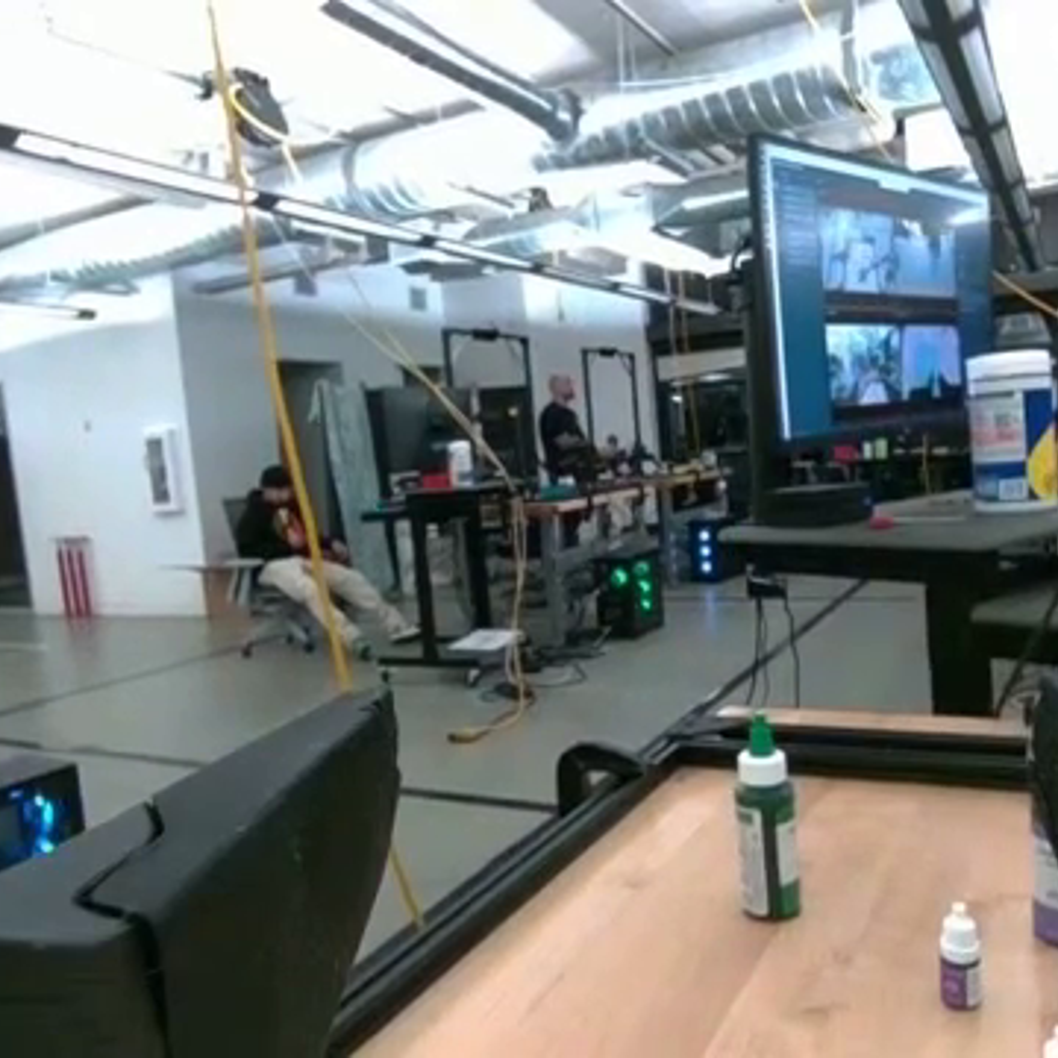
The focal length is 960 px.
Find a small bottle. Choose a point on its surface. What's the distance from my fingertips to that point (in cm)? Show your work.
Where the fingertips would meet: pixel (707, 704), depth ≈ 11.0 cm
Small bottle: pixel (765, 792), depth ≈ 55.1 cm
Forward = object depth − fingertip depth = 55.1 − 11.0 = 44.1 cm
Right of the fingertips ≈ 7.4 cm
Down from the fingertips ≈ 12.8 cm
Straight-line distance = √(forward² + right² + down²) = √(44.1² + 7.4² + 12.8²) = 46.5 cm
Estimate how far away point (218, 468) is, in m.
6.036
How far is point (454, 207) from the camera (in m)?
5.225
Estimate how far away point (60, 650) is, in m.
5.318
